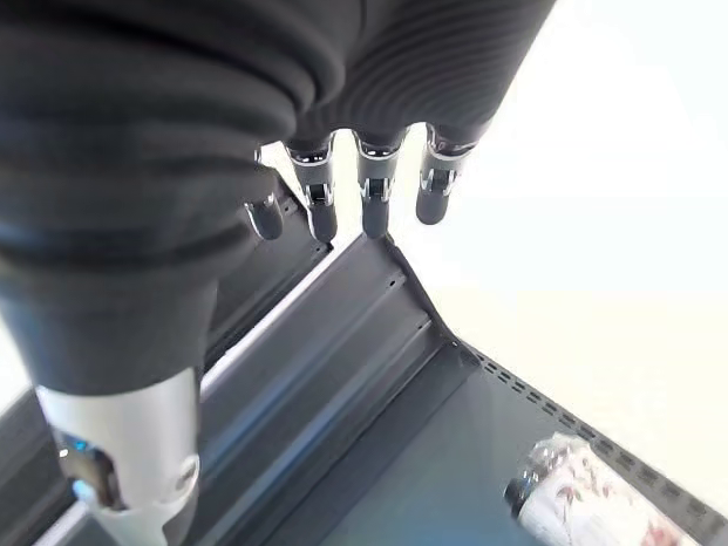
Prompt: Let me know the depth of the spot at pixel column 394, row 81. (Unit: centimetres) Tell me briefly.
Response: Depth: 7.9 centimetres.

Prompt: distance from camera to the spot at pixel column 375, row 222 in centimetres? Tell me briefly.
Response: 19.7 centimetres, roughly.

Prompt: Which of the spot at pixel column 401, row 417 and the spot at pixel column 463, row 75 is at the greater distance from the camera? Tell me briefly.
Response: The spot at pixel column 401, row 417 lies farther out.

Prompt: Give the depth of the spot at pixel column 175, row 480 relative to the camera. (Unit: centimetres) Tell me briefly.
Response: 6.7 centimetres from the camera.

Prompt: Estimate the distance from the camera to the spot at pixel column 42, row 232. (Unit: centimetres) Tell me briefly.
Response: Its depth is about 4.3 centimetres.

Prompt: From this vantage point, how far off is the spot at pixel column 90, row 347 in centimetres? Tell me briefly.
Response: Estimated at 4.9 centimetres.

